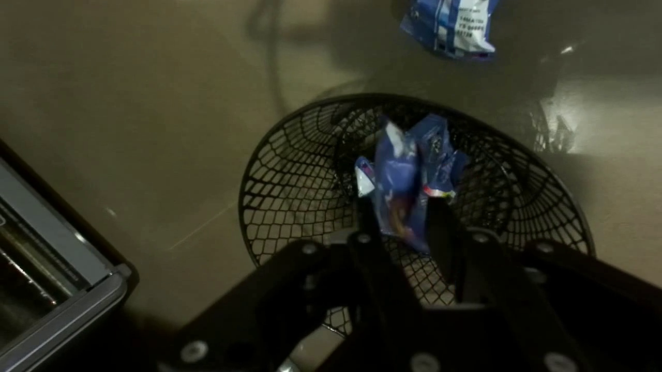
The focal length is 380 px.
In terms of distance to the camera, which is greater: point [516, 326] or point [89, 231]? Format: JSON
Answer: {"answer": "point [89, 231]"}
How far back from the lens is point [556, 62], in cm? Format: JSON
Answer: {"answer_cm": 23.5}
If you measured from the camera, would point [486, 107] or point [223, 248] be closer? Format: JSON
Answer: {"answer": "point [486, 107]"}
